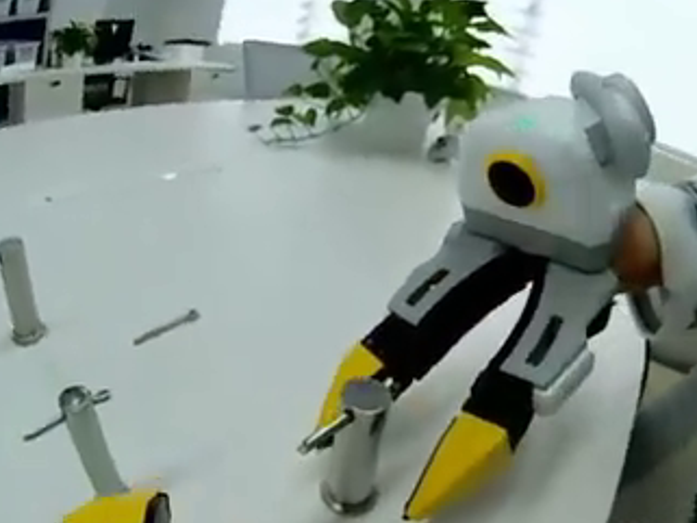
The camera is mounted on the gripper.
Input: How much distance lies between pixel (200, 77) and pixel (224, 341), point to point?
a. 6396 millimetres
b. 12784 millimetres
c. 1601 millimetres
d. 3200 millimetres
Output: d
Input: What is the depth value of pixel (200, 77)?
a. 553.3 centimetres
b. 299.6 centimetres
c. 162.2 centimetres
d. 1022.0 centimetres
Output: b
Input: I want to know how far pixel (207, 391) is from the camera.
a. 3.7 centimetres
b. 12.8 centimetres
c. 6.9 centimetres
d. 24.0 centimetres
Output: d
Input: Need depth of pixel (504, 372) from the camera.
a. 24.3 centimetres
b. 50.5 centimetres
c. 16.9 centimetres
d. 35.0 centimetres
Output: c
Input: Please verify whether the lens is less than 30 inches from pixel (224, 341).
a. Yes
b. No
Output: a
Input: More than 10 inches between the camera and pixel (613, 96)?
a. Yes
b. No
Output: b
